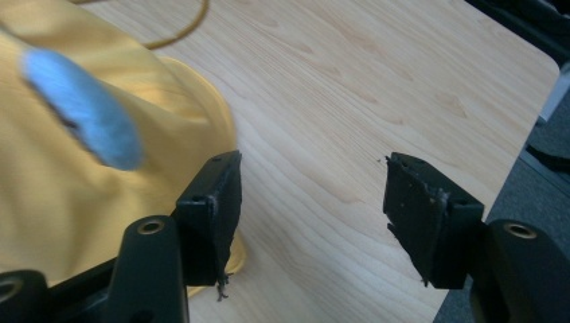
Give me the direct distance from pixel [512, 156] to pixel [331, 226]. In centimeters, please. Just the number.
21.1
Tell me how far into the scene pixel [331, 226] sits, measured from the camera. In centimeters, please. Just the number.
22.8
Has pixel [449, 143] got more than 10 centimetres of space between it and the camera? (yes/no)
yes
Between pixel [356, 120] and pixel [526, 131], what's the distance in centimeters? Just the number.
19.3
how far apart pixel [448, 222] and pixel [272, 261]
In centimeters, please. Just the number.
15.9
